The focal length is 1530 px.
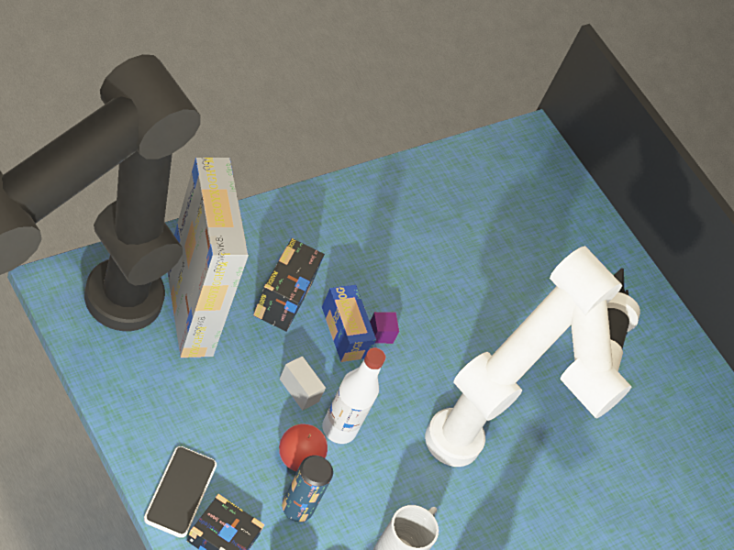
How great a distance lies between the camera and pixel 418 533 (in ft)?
7.95

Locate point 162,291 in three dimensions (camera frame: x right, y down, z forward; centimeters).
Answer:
(-34.3, 2.7, 257.4)

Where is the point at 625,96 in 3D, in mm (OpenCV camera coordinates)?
(486, -336, 2880)

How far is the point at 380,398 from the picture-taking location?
8.559 ft

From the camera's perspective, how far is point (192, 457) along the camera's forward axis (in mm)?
2441

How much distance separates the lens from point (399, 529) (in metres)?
2.44

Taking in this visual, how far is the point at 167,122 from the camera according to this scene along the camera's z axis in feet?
6.91

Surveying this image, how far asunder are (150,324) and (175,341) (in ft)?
0.17

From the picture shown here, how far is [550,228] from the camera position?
9.610 ft

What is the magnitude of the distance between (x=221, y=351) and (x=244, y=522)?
336 mm

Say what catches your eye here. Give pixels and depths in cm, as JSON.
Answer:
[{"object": "box", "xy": [206, 257], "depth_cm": 235.1}, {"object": "block", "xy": [384, 326], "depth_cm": 264.7}]

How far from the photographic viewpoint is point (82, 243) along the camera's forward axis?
3385 millimetres

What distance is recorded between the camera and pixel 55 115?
11.709 ft

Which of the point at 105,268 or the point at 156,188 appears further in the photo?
the point at 105,268

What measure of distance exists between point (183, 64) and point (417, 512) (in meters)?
1.72

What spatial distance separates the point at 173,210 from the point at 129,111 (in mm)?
1408

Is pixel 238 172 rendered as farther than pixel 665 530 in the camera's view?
Yes

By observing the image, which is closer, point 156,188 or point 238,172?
point 156,188
